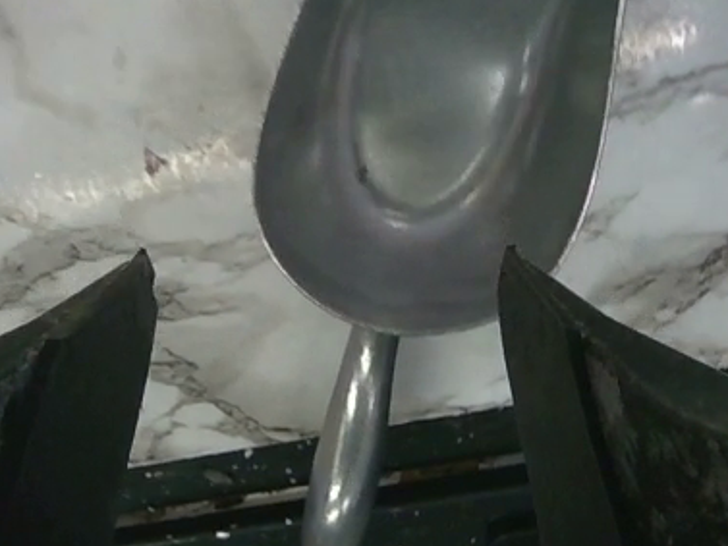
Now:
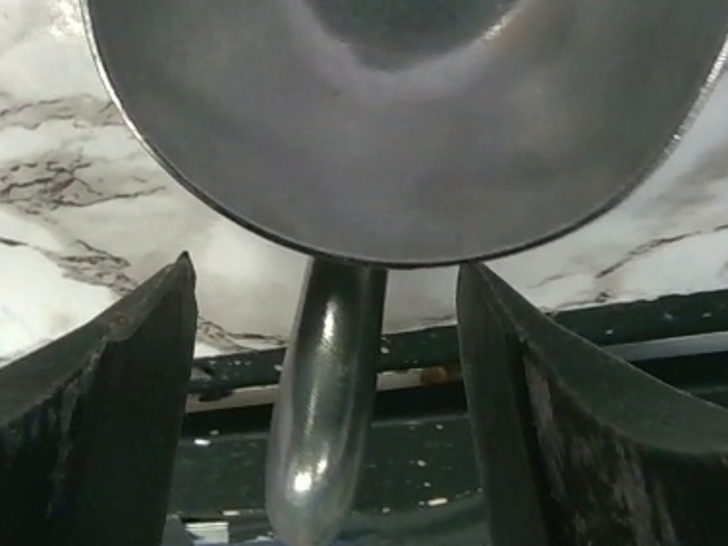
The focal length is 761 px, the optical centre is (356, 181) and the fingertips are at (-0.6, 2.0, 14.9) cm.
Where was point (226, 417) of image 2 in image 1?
[245, 514]
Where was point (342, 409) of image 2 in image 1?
[365, 449]
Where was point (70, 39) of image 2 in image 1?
[195, 202]
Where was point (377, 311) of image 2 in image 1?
[389, 376]
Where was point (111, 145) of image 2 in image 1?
[204, 275]
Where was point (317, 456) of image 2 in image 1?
[344, 487]
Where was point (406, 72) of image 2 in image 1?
[412, 225]
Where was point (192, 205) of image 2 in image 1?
[254, 321]
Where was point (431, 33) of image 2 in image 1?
[425, 206]
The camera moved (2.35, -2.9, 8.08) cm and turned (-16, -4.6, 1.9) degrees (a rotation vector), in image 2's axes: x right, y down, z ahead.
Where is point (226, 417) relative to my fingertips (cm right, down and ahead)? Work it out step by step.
Same point in image 1: (245, 514)
Lens distortion: small
With the camera's turn undone = (245, 514) rotated by (16, 4.6, -1.9) degrees = (320, 284)
Parallax in y = 284 - 417 = -133 px
Pixels from centre = 284 - 181 = 103 px
Depth = (focal length * move down - pixels from centre * move ahead) / parallax = (761 * (-2.9) - 103 * 8.08) / (-133) = (-2206.9 - 832.24) / (-133) = -3039.14 / (-133) = 22.9 cm
Right of the camera = (x - centre x) * depth / focal length = (226 - 356) * 22.9 / 761 = -3.9 cm
Down from the camera = (y - centre y) * depth / focal length = (417 - 181) * 22.9 / 761 = 7.1 cm
Offset = (right, down, depth) - fingertips = (-3.9, 7.1, 22.9) - (-0.6, 2.0, 14.9) = (-3.3, 5.1, 8.0) cm
Between the fingers? no
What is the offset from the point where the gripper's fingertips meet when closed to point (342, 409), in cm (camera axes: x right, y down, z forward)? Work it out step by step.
Same point in image 1: (365, 449)
Lens distortion: small
With the camera's turn undone = (365, 449) rotated by (16, 4.6, -1.9) degrees = (430, 225)
Parallax in y = 225 - 409 = -184 px
Pixels from centre = 225 - 181 = 44 px
Depth = (focal length * move down - pixels from centre * move ahead) / parallax = (761 * (-2.9) - 44 * 8.08) / (-184) = (-2206.9 - 355.52) / (-184) = -2562.42 / (-184) = 13.9 cm
Right of the camera = (x - centre x) * depth / focal length = (342 - 356) * 13.9 / 761 = -0.3 cm
Down from the camera = (y - centre y) * depth / focal length = (409 - 181) * 13.9 / 761 = 4.2 cm
Offset = (right, down, depth) - fingertips = (-0.3, 4.2, 13.9) - (-0.6, 2.0, 14.9) = (0.3, 2.2, -1.0) cm
Between the fingers? yes
